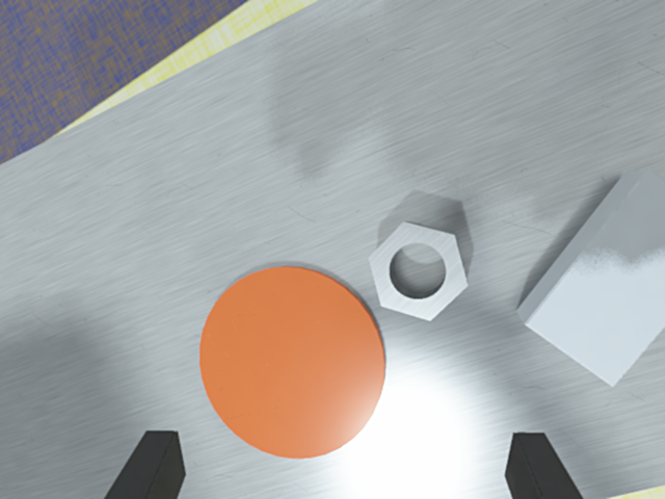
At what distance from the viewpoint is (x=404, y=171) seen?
22.3 centimetres

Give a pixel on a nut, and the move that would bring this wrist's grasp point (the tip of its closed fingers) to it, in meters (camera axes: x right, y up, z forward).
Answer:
[401, 293], offset (0.027, 0.034, 0.084)

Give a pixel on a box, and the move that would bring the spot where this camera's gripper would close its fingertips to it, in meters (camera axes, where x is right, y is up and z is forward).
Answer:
(628, 272), offset (0.109, 0.045, 0.052)

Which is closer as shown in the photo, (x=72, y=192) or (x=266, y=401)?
(x=266, y=401)

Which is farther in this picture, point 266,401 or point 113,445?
point 113,445

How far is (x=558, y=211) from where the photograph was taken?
0.21 metres

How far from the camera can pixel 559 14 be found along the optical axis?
20.1 centimetres

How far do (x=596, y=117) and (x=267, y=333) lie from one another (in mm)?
182

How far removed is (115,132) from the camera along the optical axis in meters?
0.26

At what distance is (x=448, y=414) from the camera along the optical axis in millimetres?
226

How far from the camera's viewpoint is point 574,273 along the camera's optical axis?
0.595 ft

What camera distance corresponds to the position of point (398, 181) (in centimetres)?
22.4

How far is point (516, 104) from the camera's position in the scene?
0.21m

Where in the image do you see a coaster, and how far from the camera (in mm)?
(292, 362), 239 mm

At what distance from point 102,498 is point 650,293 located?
0.30 metres

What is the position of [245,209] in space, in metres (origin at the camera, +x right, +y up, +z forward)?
(-0.044, 0.020, 0.244)

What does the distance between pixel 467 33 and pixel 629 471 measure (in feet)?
0.69

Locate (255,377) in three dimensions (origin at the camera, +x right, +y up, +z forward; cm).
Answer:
(-3.9, -6.6, 24.5)

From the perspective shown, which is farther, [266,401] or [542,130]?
[266,401]

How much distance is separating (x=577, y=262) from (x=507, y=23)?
11.0cm
